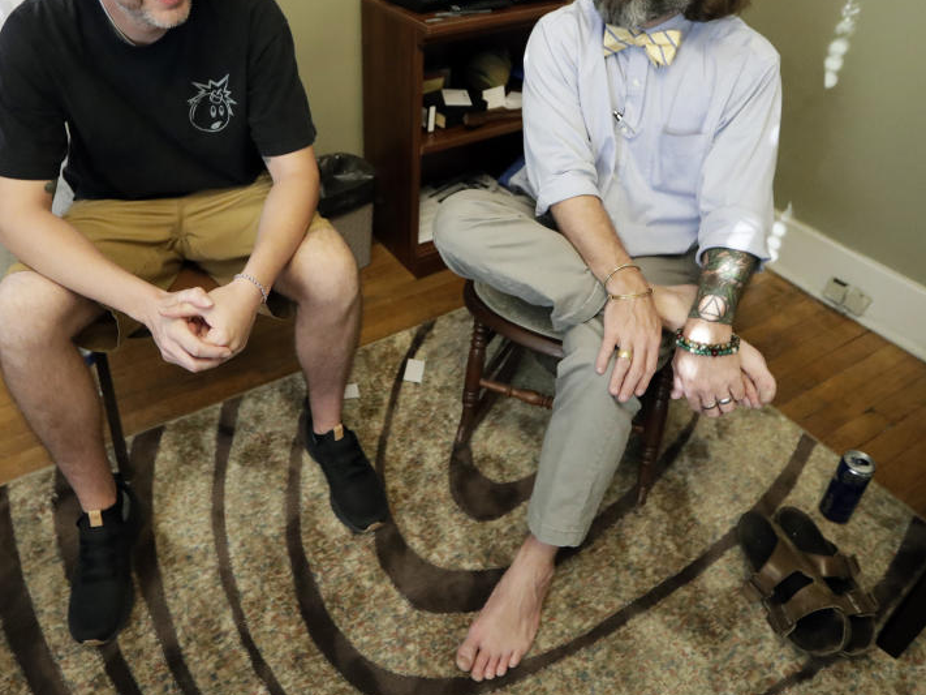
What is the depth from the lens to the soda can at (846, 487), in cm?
149.5
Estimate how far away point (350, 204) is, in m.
2.166
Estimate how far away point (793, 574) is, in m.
1.319
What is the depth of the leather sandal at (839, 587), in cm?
136.6
